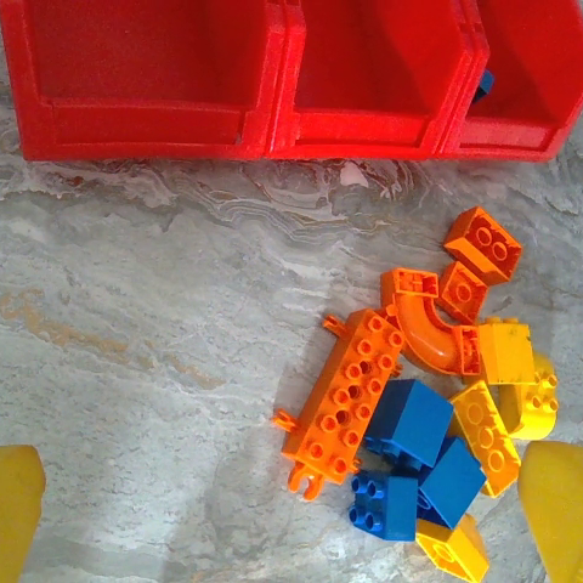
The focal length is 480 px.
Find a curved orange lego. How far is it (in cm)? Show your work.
Location: (445, 349)
Opposite edges: (403, 269), (458, 375)
Size in the image = sqrt((458 - 403)^2 + (375 - 269)^2) = 119 px
True size: about 7.6 cm
Depth = focal length * true size / size in the image = 480 * 7.6 / 119 = 30.7 cm
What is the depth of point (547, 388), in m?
0.32
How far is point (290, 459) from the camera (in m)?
0.26
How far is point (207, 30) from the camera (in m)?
0.29
